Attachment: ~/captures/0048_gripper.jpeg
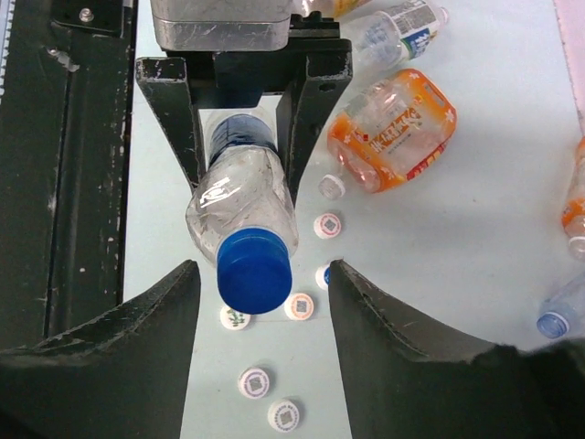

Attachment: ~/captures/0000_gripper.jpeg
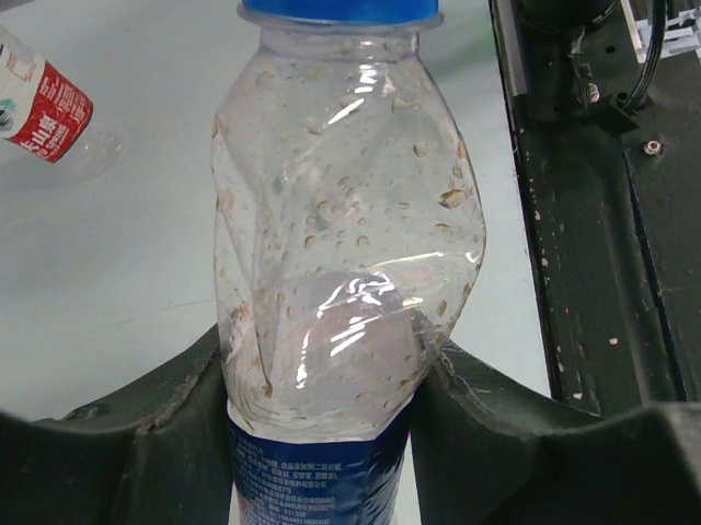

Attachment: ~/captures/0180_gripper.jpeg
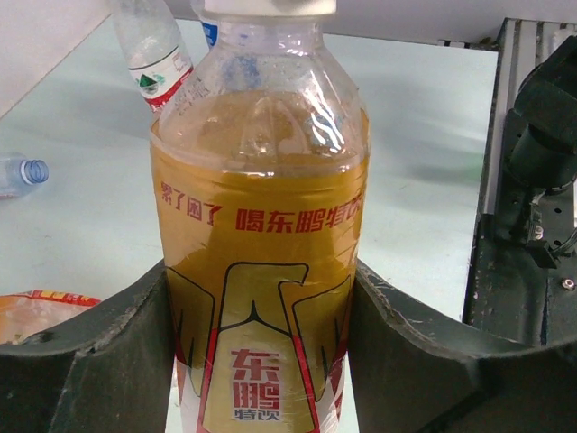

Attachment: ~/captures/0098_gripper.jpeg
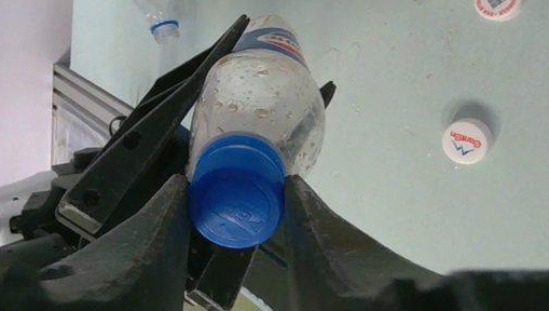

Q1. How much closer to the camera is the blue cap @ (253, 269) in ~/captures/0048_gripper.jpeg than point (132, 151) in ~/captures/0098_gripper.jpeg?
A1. 6.5cm.

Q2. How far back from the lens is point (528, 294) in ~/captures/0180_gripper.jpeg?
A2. 36.5cm.

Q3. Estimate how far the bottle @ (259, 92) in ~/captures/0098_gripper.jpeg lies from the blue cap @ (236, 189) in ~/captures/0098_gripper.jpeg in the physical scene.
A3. 4.7cm.

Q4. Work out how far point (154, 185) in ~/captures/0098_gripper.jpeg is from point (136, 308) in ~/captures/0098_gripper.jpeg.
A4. 17.1cm.

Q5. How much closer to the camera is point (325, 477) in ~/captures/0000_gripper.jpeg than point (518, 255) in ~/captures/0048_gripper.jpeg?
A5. 47.4cm.

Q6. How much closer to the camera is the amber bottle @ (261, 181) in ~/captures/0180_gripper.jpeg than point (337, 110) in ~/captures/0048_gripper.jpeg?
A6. 43.0cm.

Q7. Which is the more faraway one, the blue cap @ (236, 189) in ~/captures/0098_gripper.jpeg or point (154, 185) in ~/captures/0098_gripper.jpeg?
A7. Point (154, 185) in ~/captures/0098_gripper.jpeg.

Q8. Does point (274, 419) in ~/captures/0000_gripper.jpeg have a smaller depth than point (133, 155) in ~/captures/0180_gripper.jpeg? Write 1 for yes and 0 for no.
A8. 1

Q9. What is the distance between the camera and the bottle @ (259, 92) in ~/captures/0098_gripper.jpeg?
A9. 17.1cm.

